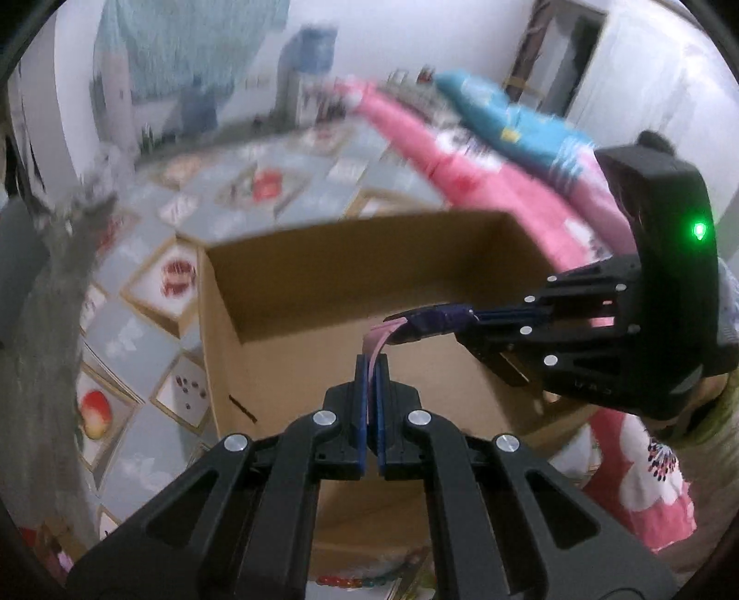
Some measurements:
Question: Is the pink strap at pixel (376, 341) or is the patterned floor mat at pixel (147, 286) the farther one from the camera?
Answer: Between the pink strap at pixel (376, 341) and the patterned floor mat at pixel (147, 286), the greater distance from the camera belongs to the patterned floor mat.

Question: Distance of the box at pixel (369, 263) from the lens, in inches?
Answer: The distance from the camera to the box at pixel (369, 263) is 10.8 inches.

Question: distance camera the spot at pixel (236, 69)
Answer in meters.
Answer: The distance from the camera to the spot at pixel (236, 69) is 1.291 meters.

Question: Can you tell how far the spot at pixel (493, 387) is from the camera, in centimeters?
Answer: The distance from the camera to the spot at pixel (493, 387) is 27.4 centimeters.

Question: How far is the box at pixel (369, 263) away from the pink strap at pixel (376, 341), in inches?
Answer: The 3D distance between the box at pixel (369, 263) and the pink strap at pixel (376, 341) comes to 6.1 inches.

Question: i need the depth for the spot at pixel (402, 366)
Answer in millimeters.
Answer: Seen from the camera, the spot at pixel (402, 366) lies at a depth of 271 millimeters.

